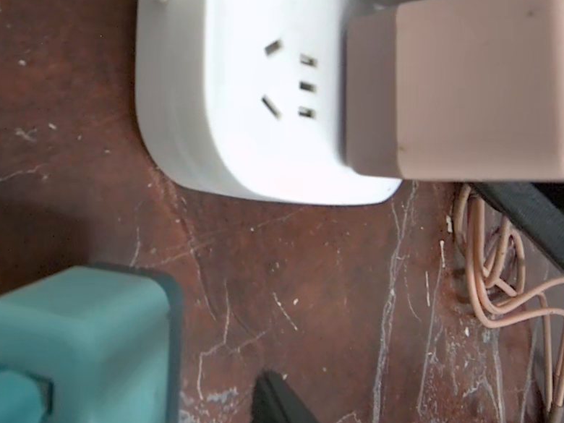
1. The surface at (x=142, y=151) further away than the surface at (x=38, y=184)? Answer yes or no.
Yes
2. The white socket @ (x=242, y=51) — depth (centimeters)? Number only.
11.3
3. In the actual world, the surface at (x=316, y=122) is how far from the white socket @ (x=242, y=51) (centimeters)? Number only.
3.2
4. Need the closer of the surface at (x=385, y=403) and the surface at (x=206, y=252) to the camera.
surface at (x=206, y=252)
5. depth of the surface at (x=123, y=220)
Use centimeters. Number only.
12.5
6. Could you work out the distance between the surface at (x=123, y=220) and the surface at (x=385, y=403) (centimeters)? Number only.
15.6
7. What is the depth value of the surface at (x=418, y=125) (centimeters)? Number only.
13.3
